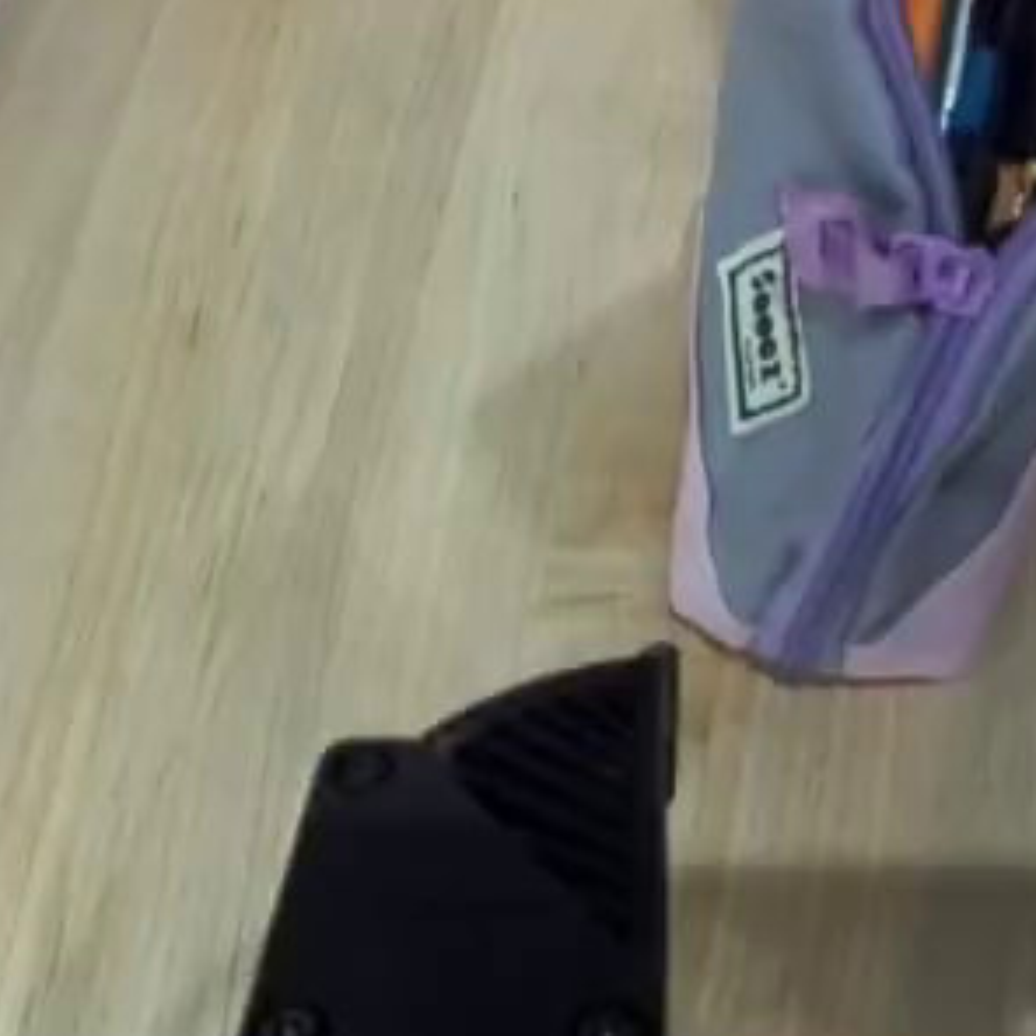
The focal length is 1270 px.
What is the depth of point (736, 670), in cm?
29.7
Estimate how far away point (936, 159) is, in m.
0.222
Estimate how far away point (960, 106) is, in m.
0.288
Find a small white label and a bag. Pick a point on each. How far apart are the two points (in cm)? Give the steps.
Small white label: pixel (771, 390), depth ≈ 25.4 cm
Bag: pixel (894, 348), depth ≈ 22.2 cm
Difference in the image plane ≈ 1.9 cm
Depth difference = 25.4 - 22.2 = 3.2 cm
Straight-line distance = √(difference in the image plane² + depth difference²) = √(1.9² + 3.2²) = 3.7 cm
